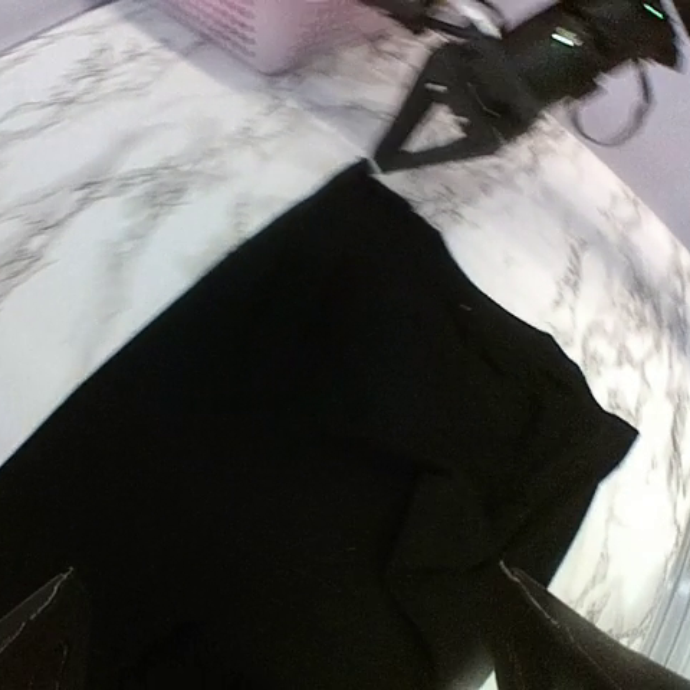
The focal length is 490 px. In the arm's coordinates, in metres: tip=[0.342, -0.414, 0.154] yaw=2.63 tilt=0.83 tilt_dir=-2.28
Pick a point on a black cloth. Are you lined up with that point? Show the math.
Black cloth: pixel (282, 489)
Spot straight below the gripper: (229, 569)
Gap right in the image: about 0.027 m
Gap up in the image: about 0.040 m
Image right, in the arm's axes = (cos(yaw), sin(yaw)) = (cos(2.63), sin(2.63)) = (-0.872, 0.490)
Image up, in the arm's axes = (-sin(yaw), cos(yaw)) = (-0.490, -0.872)
Move = gap right * image right + gap up * image up = 0.027 * (-0.872, 0.490) + 0.040 * (-0.490, -0.872) = (-0.043, -0.022) m
New position = tip + move = (0.342, -0.414) + (-0.043, -0.022) = (0.299, -0.436) m
Length of the move = sqrt((-0.043)^2 + (-0.022)^2) = 0.048 m
Lined up (within 0.02 m)? 0.048 >= 0.02, so no
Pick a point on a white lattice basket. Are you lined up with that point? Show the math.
White lattice basket: pixel (272, 35)
Spot straight below the gripper: (229, 569)
Gap right in the image: about 0.012 m
Gap up in the image: about 0.346 m
Image right, in the arm's axes = (cos(yaw), sin(yaw)) = (cos(2.63), sin(2.63)) = (-0.872, 0.490)
Image up, in the arm's axes = (-sin(yaw), cos(yaw)) = (-0.490, -0.872)
Move = gap right * image right + gap up * image up = 0.012 * (-0.872, 0.490) + 0.346 * (-0.490, -0.872) = (-0.180, -0.296) m
New position = tip + move = (0.342, -0.414) + (-0.180, -0.296) = (0.162, -0.710) m
Length of the move = sqrt((-0.180)^2 + (-0.296)^2) = 0.346 m
Lined up (within 0.02 m)? 0.346 >= 0.02, so no
